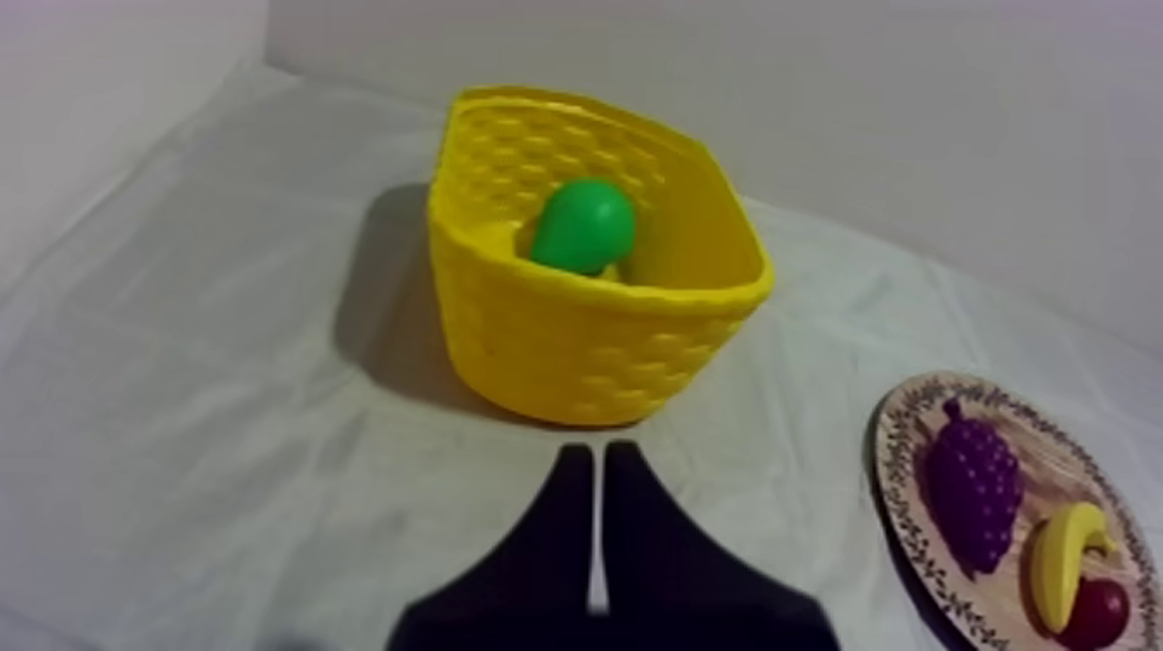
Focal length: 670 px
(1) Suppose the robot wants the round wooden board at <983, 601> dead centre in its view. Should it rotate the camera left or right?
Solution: right
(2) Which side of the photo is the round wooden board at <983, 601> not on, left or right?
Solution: left
